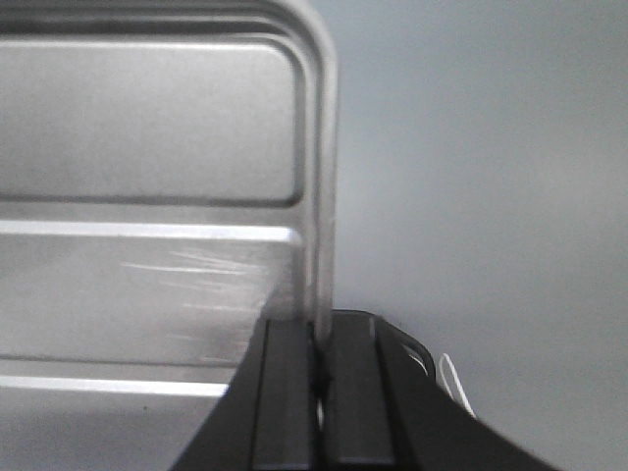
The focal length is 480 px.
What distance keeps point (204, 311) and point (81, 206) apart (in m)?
0.038

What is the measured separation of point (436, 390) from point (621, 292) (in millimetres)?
1109

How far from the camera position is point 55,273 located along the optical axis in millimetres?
120

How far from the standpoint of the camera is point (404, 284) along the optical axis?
3.162ft

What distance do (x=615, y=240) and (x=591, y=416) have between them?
0.357m

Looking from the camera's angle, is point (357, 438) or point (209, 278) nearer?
point (357, 438)

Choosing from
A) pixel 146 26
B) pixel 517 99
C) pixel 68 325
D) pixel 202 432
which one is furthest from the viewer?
pixel 517 99

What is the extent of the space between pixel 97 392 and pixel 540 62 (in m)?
1.030

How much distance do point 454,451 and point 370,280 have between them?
0.912 metres

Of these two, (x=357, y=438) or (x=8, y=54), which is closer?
(x=357, y=438)

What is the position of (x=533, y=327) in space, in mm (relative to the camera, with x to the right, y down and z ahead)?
(431, 212, 957)

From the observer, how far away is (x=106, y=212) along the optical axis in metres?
0.115

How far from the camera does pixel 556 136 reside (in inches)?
37.45

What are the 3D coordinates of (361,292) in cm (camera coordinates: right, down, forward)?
(9.6, 14.6, 96.4)

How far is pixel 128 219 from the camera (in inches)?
4.52

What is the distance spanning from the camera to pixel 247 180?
11.0 centimetres

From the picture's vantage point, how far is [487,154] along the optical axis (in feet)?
3.047

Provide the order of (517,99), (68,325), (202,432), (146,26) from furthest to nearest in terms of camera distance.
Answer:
(517,99) > (68,325) > (146,26) > (202,432)

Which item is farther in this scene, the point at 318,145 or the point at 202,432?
the point at 318,145

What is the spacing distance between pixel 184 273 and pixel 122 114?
4.0cm

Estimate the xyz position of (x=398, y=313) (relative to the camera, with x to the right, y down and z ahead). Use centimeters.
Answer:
(16.9, 18.7, 96.2)

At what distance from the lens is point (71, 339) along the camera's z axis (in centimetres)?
12.6

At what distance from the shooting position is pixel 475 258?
952 mm
